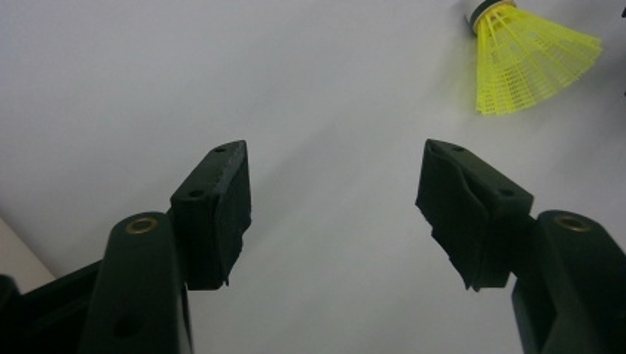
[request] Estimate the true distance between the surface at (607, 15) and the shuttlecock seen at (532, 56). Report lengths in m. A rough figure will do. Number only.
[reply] 0.12
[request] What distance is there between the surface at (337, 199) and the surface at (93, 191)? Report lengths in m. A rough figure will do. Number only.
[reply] 0.14
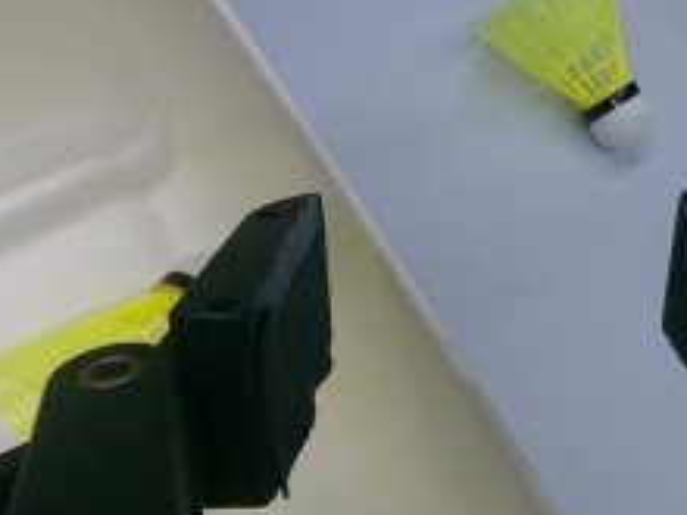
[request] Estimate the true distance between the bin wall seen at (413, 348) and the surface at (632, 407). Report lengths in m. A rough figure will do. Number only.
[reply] 0.09
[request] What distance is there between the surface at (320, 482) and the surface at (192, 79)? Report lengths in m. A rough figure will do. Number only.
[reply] 0.16
